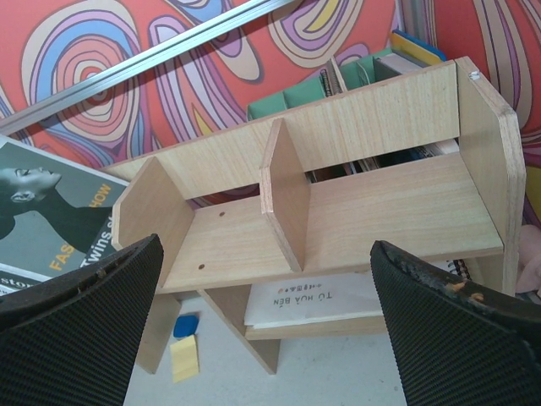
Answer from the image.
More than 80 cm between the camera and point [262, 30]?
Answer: no
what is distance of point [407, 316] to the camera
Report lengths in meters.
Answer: 0.113 m
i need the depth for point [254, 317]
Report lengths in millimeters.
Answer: 470 mm
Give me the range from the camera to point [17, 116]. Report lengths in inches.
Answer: 25.5 in
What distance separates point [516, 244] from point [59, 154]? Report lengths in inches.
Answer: 33.6 in
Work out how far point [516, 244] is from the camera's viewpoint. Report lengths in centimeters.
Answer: 27.8 cm
